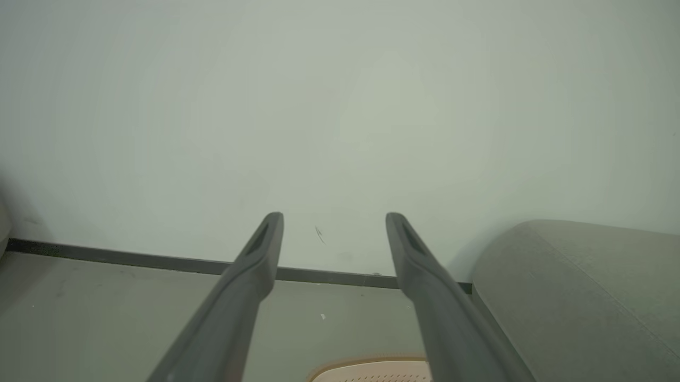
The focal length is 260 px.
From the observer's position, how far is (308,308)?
2.170 feet

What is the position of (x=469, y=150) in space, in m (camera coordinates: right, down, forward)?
(0.300, -0.074, 0.590)

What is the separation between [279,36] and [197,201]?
41.5cm

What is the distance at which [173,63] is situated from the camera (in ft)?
1.58

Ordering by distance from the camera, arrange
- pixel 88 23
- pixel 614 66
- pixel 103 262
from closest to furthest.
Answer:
pixel 88 23 → pixel 614 66 → pixel 103 262

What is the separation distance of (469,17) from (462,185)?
358 millimetres

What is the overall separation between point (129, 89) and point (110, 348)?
510mm

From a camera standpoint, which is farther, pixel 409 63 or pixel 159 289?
pixel 159 289

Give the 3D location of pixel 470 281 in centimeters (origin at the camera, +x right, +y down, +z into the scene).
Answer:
(41.1, 30.8, 80.1)

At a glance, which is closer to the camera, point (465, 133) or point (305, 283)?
point (465, 133)

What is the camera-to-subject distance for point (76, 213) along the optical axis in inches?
24.24

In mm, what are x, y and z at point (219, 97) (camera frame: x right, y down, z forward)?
(-236, -171, 515)

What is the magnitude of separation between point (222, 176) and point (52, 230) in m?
0.49

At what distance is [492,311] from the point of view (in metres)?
0.61

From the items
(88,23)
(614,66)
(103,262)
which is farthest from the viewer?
(103,262)

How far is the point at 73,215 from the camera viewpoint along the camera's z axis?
618 millimetres

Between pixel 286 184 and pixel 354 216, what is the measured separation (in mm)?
188

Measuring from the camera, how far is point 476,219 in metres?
0.68

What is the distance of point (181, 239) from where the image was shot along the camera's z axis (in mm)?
668

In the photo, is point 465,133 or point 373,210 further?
point 373,210

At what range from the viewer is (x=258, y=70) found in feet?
1.63

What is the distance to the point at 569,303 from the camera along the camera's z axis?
0.46 m

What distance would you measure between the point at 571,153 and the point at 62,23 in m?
1.09
